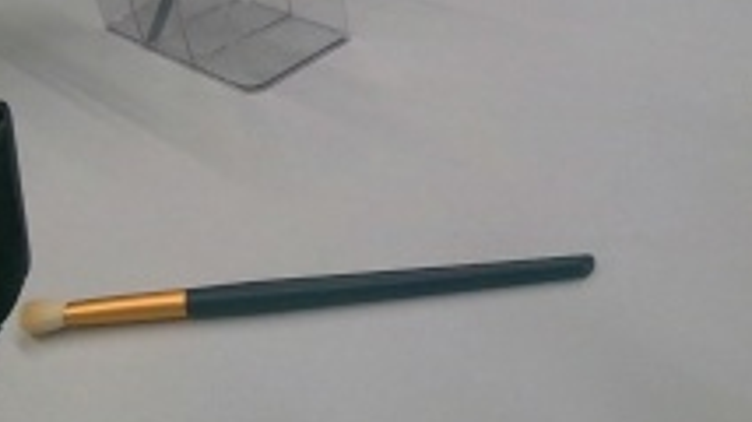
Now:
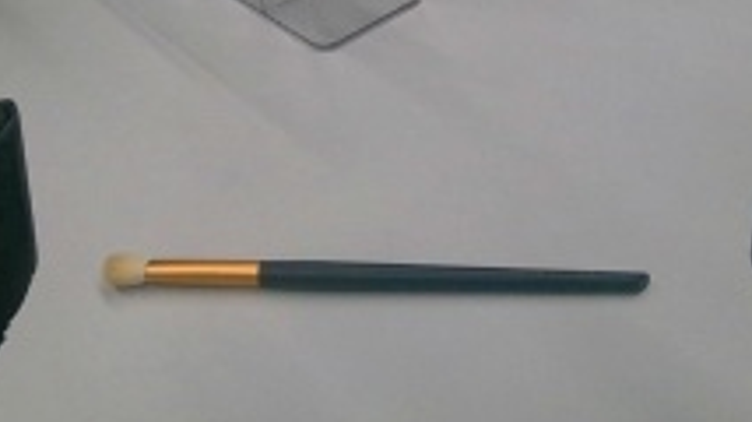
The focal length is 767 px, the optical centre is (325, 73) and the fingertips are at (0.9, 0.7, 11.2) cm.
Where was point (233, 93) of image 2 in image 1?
[162, 141]
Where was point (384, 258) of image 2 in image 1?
[320, 274]
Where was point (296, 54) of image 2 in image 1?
[226, 98]
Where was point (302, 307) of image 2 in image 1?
[233, 331]
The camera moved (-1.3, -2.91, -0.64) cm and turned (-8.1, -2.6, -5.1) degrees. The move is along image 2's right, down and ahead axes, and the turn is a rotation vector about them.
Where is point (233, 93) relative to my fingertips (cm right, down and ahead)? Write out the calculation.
Match in image 1: (162, 141)
Lens distortion: small
With the camera's turn undone = (162, 141) rotated by (8.1, 2.6, 5.1) degrees = (198, 19)
Disparity in y = 19 - 93 = -74 px
Pixels from centre = 19 - 73 = -54 px
Depth = (focal length × move down - pixels from centre × move ahead) / disparity = (767 × (-2.91) - (-54) × (-0.64)) / (-74) = (-2231.97 - 34.56) / (-74) = -2266.53 / (-74) = 30.6 cm
Right of the camera = (x - centre x) × depth / focal length = (233 - 325) × 30.6 / 767 = -3.7 cm
Down from the camera = (y - centre y) × depth / focal length = (93 - 73) × 30.6 / 767 = 0.8 cm
From the fingertips = (right, down, depth) - fingertips = (-3.7, 0.8, 30.6) - (0.9, 0.7, 11.2) = (-4.6, 0.1, 19.4) cm
Between the fingers? no
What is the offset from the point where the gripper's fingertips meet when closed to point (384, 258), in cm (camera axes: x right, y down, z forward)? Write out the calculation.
Match in image 1: (320, 274)
Lens distortion: small
With the camera's turn undone = (320, 274) rotated by (8.1, 2.6, 5.1) degrees = (342, 162)
Disparity in y = 162 - 258 = -96 px
Pixels from centre = 162 - 73 = 89 px
Depth = (focal length × move down - pixels from centre × move ahead) / disparity = (767 × (-2.91) - 89 × (-0.64)) / (-96) = (-2231.97 - (-56.96)) / (-96) = -2175.01 / (-96) = 22.7 cm
Right of the camera = (x - centre x) × depth / focal length = (384 - 325) × 22.7 / 767 = 1.7 cm
Down from the camera = (y - centre y) × depth / focal length = (258 - 73) × 22.7 / 767 = 5.5 cm
From the fingertips = (right, down, depth) - fingertips = (1.7, 5.5, 22.7) - (0.9, 0.7, 11.2) = (0.8, 4.8, 11.5) cm
Between the fingers? no
